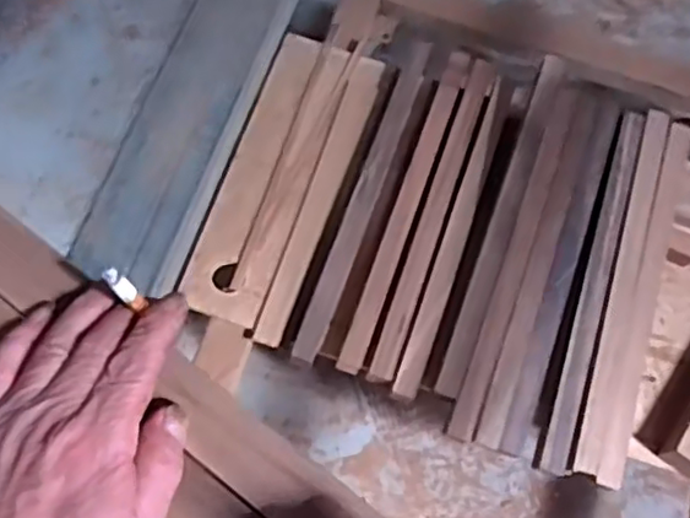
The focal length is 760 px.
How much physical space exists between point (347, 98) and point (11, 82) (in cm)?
62.4

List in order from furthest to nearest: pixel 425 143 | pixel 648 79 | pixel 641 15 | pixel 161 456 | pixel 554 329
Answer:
pixel 641 15 > pixel 648 79 > pixel 425 143 > pixel 554 329 > pixel 161 456

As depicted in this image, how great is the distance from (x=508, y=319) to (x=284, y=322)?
0.897 feet

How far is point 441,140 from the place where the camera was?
3.438 ft

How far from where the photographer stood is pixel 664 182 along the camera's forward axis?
3.303ft

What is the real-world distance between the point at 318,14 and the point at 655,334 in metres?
0.743

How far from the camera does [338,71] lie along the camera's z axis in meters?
1.091

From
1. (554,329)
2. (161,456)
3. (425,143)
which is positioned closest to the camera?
(161,456)

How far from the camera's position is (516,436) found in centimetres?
90.8

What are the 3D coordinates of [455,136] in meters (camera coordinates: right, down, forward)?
(0.151, -0.168, 1.050)

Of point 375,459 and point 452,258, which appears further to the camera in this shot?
point 375,459

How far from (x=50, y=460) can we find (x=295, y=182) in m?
0.743

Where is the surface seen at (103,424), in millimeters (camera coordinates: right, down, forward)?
(-102, 70, 314)

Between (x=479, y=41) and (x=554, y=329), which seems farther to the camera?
(x=479, y=41)

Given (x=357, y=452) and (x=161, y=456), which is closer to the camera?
(x=161, y=456)

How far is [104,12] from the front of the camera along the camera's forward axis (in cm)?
128.3

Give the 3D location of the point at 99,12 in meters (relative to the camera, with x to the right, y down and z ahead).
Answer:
(-0.422, -0.423, 1.281)

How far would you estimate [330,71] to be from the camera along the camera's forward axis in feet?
3.574

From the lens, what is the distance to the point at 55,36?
1286mm

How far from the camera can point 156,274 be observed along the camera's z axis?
0.411 meters

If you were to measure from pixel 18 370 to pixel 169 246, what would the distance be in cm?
11.4

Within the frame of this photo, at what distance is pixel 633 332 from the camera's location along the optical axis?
0.950 m

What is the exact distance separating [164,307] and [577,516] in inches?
36.45
